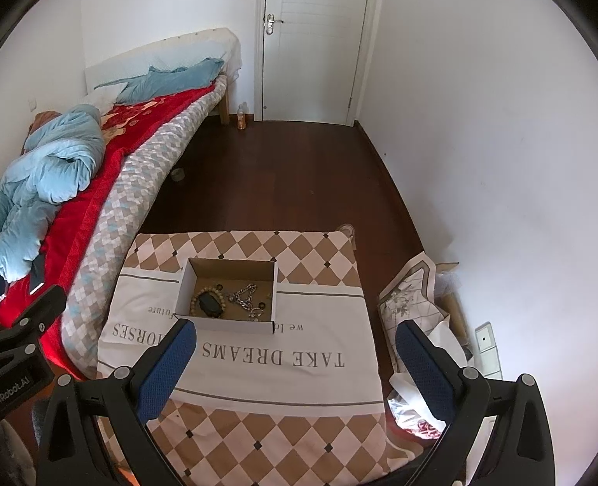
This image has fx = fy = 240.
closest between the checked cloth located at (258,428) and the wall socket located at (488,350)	The checked cloth
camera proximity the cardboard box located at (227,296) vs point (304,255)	The cardboard box located at (227,296)
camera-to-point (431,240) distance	1027 millimeters
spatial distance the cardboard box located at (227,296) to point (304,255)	196 millimeters
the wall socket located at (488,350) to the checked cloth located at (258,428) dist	767 millimeters
